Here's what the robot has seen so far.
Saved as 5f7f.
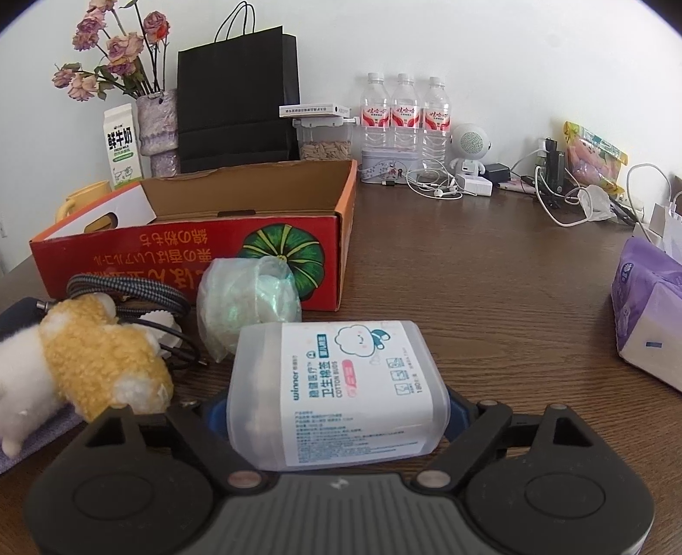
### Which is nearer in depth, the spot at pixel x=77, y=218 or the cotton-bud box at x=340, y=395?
The cotton-bud box at x=340, y=395.

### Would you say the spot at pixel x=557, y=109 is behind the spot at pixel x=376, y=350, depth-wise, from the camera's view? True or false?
True.

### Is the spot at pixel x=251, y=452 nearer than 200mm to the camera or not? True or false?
True.

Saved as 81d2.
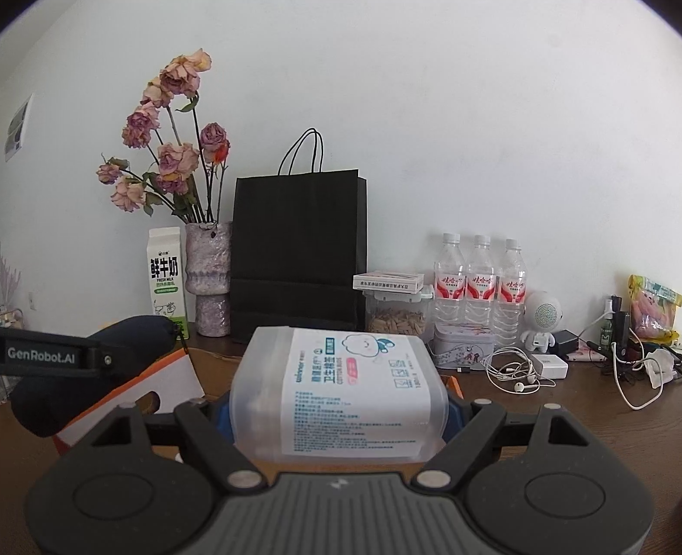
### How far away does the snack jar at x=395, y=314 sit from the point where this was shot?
536mm.

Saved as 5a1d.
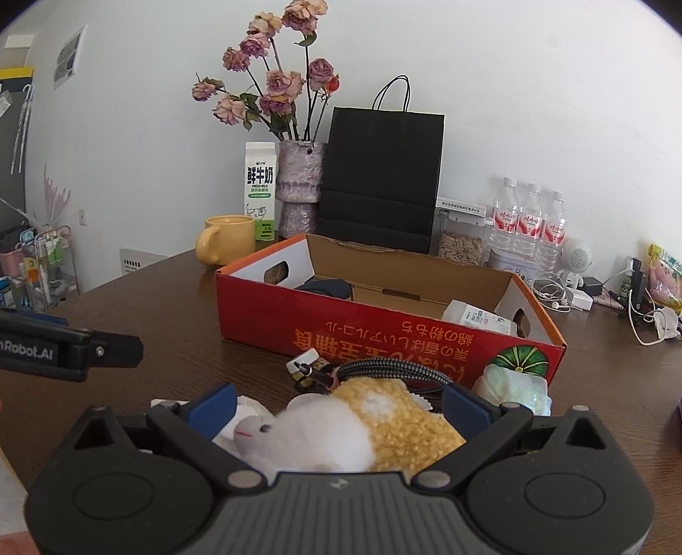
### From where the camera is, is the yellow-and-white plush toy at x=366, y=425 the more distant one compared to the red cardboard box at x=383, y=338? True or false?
False.

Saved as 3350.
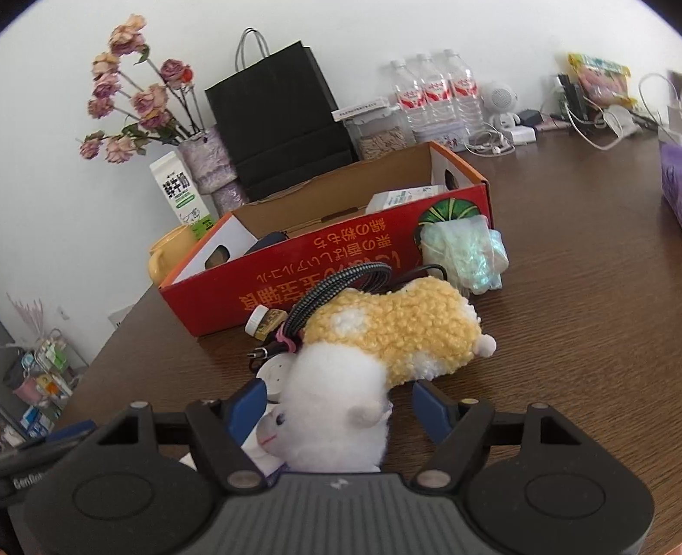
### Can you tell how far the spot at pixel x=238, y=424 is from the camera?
98mm.

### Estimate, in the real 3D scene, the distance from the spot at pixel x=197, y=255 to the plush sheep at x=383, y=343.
299mm.

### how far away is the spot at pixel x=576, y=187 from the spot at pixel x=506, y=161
167mm.

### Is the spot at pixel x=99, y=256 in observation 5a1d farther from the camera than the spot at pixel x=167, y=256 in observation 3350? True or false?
True.

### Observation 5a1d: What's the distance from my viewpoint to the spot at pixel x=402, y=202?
648mm.

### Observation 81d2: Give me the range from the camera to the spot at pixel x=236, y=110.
663mm.

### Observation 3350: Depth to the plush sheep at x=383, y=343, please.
154mm.

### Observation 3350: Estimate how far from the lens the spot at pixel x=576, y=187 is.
313mm.

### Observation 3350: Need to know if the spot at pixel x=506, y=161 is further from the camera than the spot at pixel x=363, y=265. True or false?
True.

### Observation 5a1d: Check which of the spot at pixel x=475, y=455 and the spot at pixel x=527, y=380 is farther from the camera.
The spot at pixel x=527, y=380.

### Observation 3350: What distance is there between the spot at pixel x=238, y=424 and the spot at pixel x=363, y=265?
126mm.

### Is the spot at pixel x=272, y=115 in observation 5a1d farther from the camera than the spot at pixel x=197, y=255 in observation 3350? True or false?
True.

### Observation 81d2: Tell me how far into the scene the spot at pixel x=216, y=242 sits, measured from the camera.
595mm.

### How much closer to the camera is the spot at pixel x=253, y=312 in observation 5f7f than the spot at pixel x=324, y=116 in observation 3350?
444mm.

